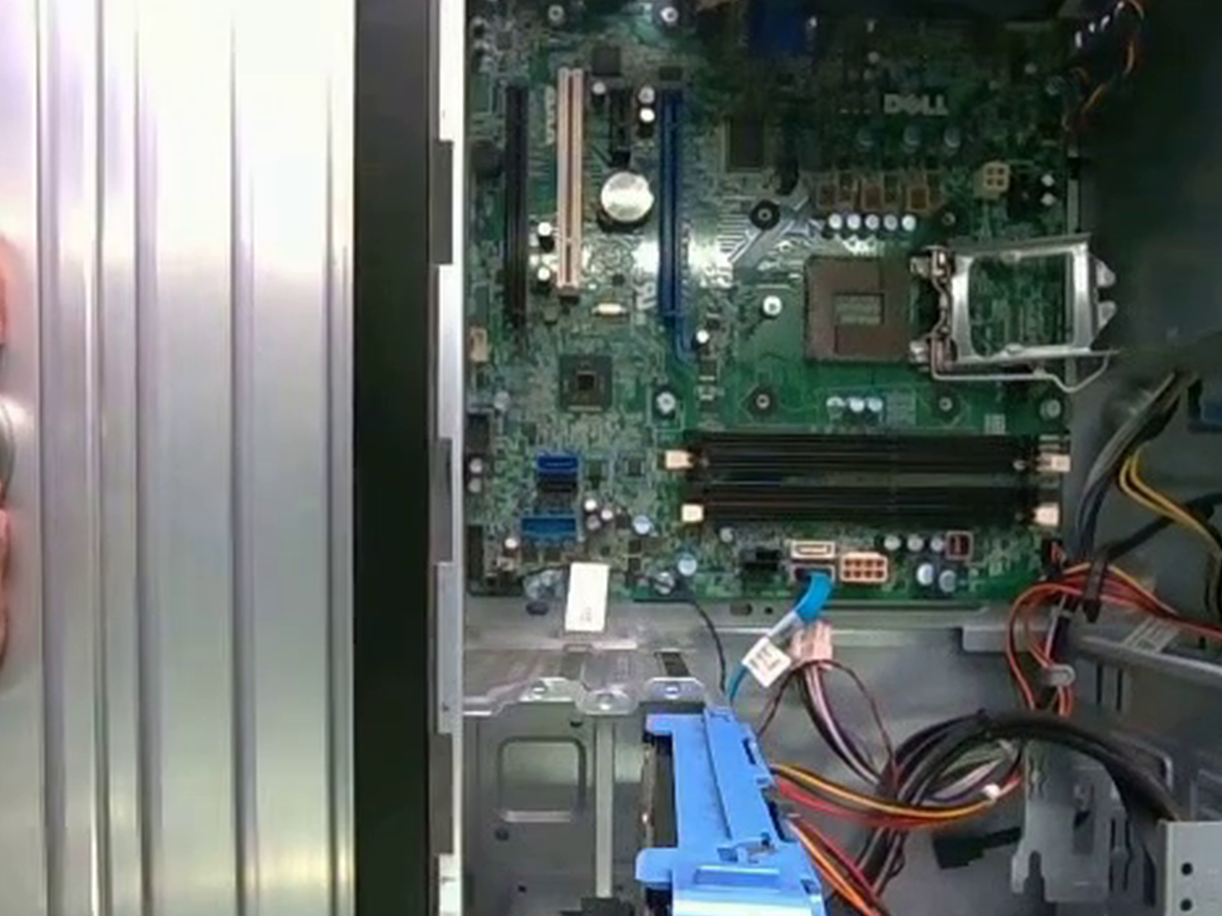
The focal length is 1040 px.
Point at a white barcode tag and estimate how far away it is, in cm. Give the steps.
Position in the image: (587, 579)
Opposite edges: (584, 632), (589, 564)
Span in pixels = sqrt((589 - 584)^2 + (632 - 564)^2) = 68 px
True span ≈ 2.4 cm
Depth = focal length * true span / span in pixels = 1040 * 2.4 / 68 = 36.7 cm
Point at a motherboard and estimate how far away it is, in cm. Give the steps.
Position in the image: (710, 192)
Opposite edges: (764, 598), (773, 23)
Span in pixels = sqrt((773 - 764)^2 + (598 - 23)^2) = 575 px
True span ≈ 23.1 cm
Depth = focal length * true span / span in pixels = 1040 * 23.1 / 575 = 41.8 cm
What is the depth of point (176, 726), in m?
0.433
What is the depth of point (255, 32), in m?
0.423
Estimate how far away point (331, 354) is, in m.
0.429
